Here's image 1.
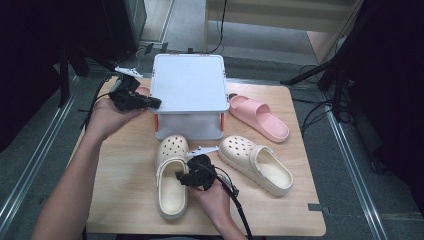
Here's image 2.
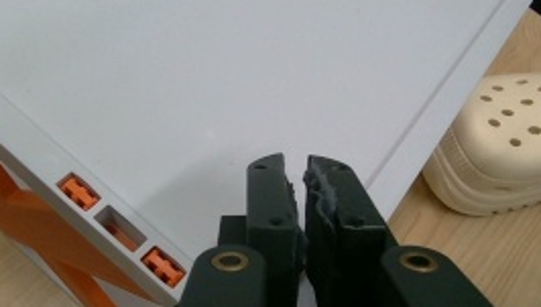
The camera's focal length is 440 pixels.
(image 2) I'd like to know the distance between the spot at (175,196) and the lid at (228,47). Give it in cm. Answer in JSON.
{"result_cm": 6.1}
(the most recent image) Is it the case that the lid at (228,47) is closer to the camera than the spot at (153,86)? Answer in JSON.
{"result": false}
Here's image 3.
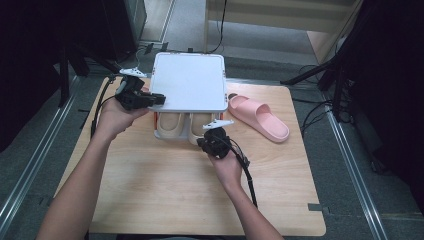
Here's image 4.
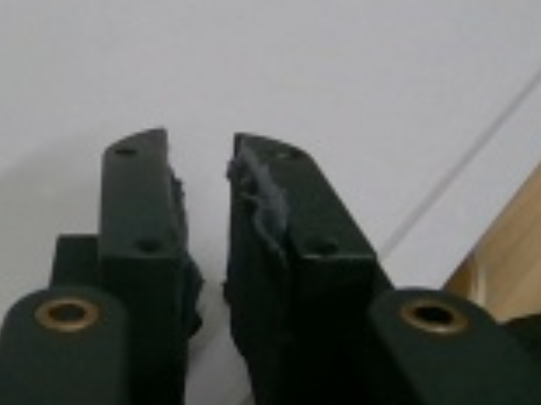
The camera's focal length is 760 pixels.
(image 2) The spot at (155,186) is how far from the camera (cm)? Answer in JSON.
{"result_cm": 9.8}
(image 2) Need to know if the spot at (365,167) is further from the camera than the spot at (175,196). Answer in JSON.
{"result": true}
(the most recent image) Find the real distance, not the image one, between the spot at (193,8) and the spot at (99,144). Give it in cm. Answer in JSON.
{"result_cm": 4.5}
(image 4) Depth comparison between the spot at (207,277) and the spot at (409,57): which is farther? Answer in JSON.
{"result": "spot at (409,57)"}
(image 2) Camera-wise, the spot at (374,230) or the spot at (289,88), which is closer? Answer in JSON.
{"result": "spot at (374,230)"}
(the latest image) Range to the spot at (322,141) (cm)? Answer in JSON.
{"result_cm": 12.5}
